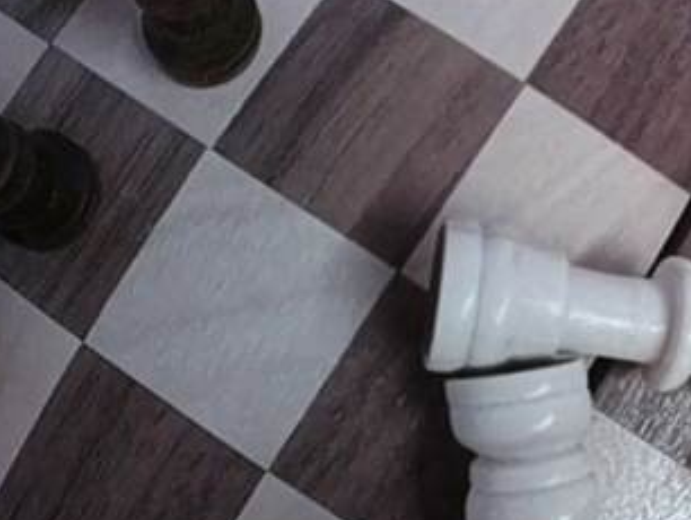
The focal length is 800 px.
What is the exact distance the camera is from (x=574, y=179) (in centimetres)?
10.2

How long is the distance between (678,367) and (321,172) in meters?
0.051

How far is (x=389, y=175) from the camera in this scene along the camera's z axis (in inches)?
4.06

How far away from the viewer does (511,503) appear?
0.084m

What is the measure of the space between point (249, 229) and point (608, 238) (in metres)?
0.047

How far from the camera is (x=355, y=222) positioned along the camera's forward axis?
103 millimetres

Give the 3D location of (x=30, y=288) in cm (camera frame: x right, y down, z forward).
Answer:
(-4.3, 0.3, 10.4)

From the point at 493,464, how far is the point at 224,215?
0.152ft

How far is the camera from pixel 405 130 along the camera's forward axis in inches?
4.09

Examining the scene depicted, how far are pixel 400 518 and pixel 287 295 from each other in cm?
3.2

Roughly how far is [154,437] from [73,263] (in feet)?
0.084

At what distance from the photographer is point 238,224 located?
0.339ft

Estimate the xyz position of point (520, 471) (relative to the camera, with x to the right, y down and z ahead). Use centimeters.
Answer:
(1.9, 2.3, 8.4)

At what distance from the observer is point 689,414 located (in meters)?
0.098

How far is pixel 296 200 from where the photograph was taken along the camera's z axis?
10.3cm

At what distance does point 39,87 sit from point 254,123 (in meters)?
0.032

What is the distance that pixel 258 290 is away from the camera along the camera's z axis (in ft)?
0.336

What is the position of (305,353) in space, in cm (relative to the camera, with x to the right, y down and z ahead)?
(-0.5, 1.2, 10.1)
